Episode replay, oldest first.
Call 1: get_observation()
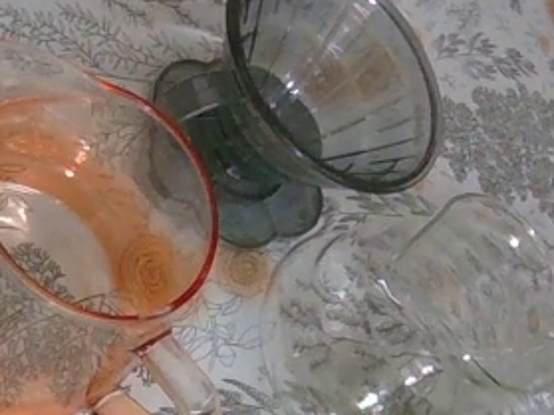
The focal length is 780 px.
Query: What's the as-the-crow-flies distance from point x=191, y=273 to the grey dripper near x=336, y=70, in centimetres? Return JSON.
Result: {"answer_cm": 15.4}
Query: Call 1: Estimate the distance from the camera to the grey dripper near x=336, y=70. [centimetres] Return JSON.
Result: {"answer_cm": 34.9}
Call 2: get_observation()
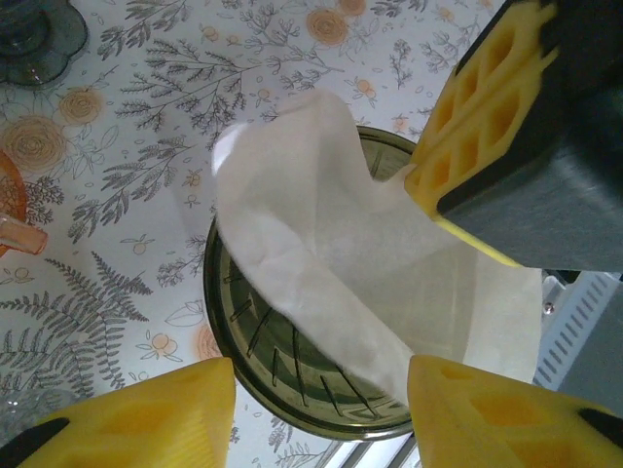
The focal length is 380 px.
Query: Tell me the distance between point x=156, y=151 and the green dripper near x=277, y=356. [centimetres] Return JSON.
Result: {"answer_cm": 21.6}
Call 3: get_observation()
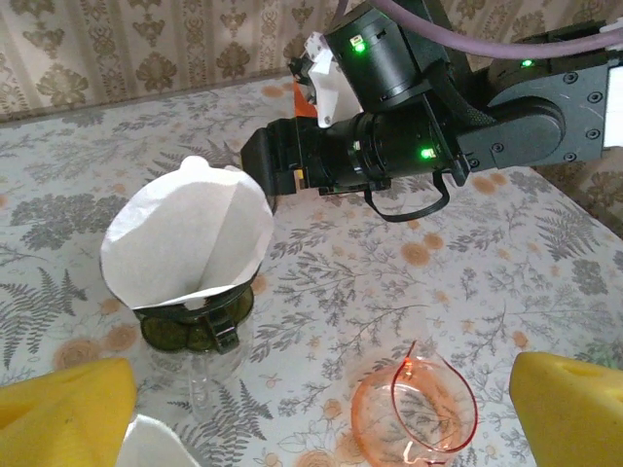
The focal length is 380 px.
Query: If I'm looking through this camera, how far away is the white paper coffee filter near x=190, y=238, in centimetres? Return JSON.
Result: {"answer_cm": 28.2}
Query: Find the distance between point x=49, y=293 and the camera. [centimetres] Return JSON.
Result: {"answer_cm": 39.5}
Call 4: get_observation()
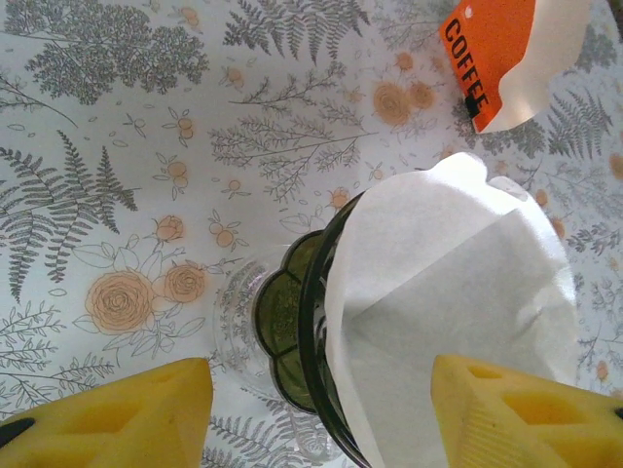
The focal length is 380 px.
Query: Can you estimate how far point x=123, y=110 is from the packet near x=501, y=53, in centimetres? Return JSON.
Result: {"answer_cm": 32.8}
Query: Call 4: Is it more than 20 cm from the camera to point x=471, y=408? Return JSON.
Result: {"answer": false}
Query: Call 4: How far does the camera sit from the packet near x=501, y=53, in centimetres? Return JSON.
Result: {"answer_cm": 34.6}
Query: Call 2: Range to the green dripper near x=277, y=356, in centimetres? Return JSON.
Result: {"answer_cm": 13.2}
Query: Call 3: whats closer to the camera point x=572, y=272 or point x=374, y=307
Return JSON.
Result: {"answer": "point x=374, y=307"}
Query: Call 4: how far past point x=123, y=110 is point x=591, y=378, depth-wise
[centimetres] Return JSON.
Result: {"answer_cm": 13.9}
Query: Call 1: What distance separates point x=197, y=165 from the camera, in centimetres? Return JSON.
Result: {"answer_cm": 23.6}
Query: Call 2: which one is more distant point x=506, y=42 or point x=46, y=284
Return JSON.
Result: {"answer": "point x=46, y=284"}
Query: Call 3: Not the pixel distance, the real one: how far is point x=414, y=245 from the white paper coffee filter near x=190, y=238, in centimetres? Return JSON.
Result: {"answer_cm": 33.4}
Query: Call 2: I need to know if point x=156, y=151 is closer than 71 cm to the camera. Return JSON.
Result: {"answer": true}
